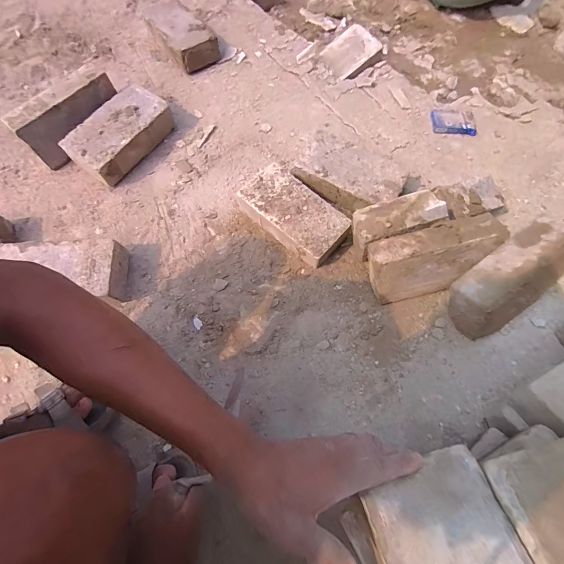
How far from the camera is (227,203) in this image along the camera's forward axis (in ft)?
2.236

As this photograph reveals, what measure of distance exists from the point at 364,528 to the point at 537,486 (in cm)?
15.3

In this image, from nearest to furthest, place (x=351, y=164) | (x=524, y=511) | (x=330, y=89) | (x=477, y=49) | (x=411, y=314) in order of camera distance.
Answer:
(x=524, y=511)
(x=411, y=314)
(x=351, y=164)
(x=330, y=89)
(x=477, y=49)

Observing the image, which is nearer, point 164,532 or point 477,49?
point 164,532

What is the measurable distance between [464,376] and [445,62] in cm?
86.3

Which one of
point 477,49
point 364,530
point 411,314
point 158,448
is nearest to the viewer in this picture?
point 364,530

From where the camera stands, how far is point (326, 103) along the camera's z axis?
76.3 centimetres

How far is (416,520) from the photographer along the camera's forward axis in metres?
0.257

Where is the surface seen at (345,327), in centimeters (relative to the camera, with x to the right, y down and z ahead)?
(11.5, 8.2, 57.6)

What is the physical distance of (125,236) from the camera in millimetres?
651

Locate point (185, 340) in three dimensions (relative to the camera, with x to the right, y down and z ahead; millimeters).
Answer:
(-176, 107, 586)

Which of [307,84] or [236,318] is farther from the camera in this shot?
[307,84]

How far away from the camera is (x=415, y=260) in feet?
1.688

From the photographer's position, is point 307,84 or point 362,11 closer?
point 307,84

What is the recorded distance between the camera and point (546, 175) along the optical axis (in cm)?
67.8

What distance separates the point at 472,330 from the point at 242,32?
0.898 m

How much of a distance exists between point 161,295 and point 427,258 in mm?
478

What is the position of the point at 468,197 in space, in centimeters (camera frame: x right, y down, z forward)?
(34.2, -15.5, 58.9)

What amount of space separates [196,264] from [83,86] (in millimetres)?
413

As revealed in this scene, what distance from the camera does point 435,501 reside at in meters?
0.262

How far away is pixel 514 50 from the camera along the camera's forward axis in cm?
88.7

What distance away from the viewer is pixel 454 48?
89.9 centimetres

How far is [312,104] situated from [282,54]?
0.169 metres
